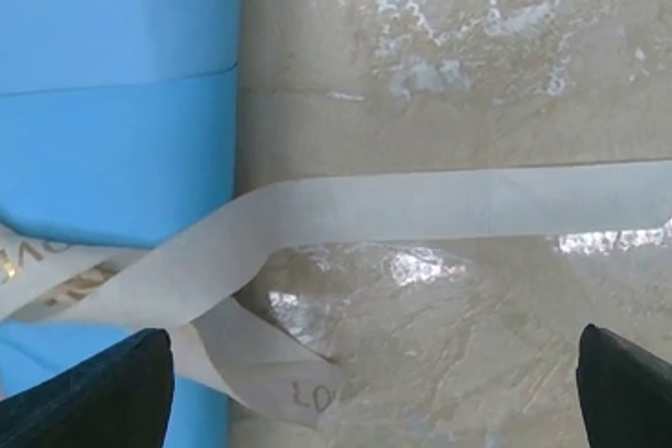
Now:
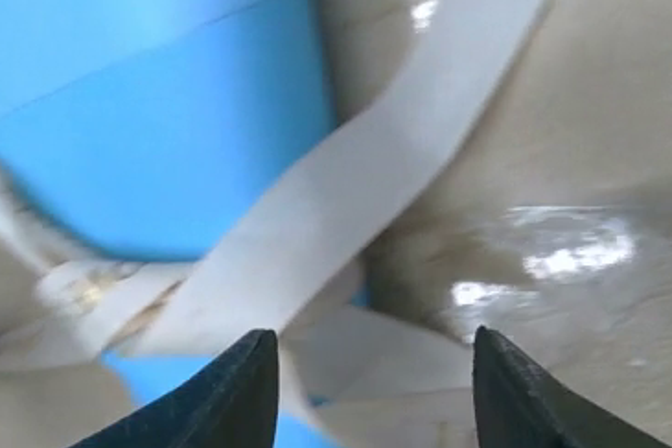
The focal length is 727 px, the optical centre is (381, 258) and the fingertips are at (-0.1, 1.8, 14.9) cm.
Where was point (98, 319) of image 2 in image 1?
[18, 286]
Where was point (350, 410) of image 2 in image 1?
[227, 371]
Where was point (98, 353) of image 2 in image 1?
[6, 316]
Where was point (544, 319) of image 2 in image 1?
[352, 320]
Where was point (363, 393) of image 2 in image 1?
[225, 361]
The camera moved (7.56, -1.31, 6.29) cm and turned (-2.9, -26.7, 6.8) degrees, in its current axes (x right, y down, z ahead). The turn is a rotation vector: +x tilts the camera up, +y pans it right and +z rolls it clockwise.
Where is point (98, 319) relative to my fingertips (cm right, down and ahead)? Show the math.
In image 1: (18, 286)
Lens distortion: small
Corrected for the turn = (18, 286) rotated by (2.9, 26.7, -6.8) degrees = (386, 267)
Shift in x = 386 - 98 = 288 px
Pixels from centre = 386 - 381 = 5 px
Depth = (focal length * move right - pixels from centre * move ahead) / shift = (727 * 7.56 - 5 * 6.29) / 288 = (5496.12 - 31.45) / 288 = 5464.67 / 288 = 19.0 cm
Right of the camera = (x - centre x) * depth / focal length = (98 - 381) * 19.0 / 727 = -7.4 cm
Down from the camera = (y - centre y) * depth / focal length = (319 - 258) * 19.0 / 727 = 1.6 cm
From the fingertips = (right, down, depth) - fingertips = (-7.4, 1.6, 19.0) - (-0.1, 1.8, 14.9) = (-7.3, -0.2, 4.1) cm
Between the fingers? no
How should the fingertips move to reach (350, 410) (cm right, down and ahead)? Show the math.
In image 1: (227, 371)
Lens distortion: small
Corrected for the turn = (227, 371) rotated by (2.9, 26.7, -6.8) degrees = (584, 331)
Shift in x = 584 - 350 = 234 px
Pixels from centre = 584 - 381 = 203 px
Depth = (focal length * move right - pixels from centre * move ahead) / shift = (727 * 7.56 - 203 * 6.29) / 234 = (5496.12 - 1276.87) / 234 = 4219.25 / 234 = 18.0 cm
Right of the camera = (x - centre x) * depth / focal length = (350 - 381) * 18.0 / 727 = -0.8 cm
Down from the camera = (y - centre y) * depth / focal length = (410 - 258) * 18.0 / 727 = 3.8 cm
From the fingertips = (right, down, depth) - fingertips = (-0.8, 3.8, 18.0) - (-0.1, 1.8, 14.9) = (-0.7, 2.0, 3.1) cm
Between the fingers? no
